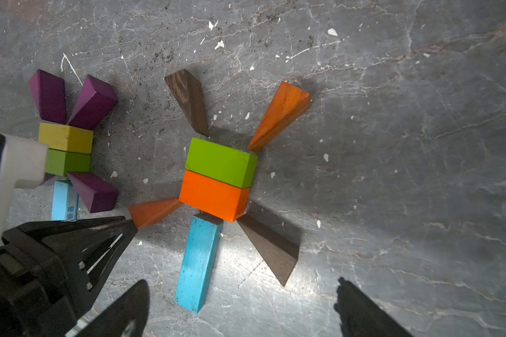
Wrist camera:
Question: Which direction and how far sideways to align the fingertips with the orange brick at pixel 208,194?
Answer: Left: 3.6 centimetres.

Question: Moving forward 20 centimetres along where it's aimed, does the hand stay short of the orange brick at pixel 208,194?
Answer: No.

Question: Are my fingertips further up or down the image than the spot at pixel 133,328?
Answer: Up.

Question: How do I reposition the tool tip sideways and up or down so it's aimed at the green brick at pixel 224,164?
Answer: Left: 2.1 centimetres, then up: 1.8 centimetres.

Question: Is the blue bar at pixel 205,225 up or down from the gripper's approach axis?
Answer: Down.

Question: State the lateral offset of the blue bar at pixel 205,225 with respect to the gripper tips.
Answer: Left: 4.3 centimetres.

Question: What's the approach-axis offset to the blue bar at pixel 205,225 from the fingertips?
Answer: 9.4 centimetres.

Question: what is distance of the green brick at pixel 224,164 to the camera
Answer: 17.7 centimetres.

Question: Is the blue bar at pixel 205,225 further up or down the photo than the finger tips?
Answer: Up.

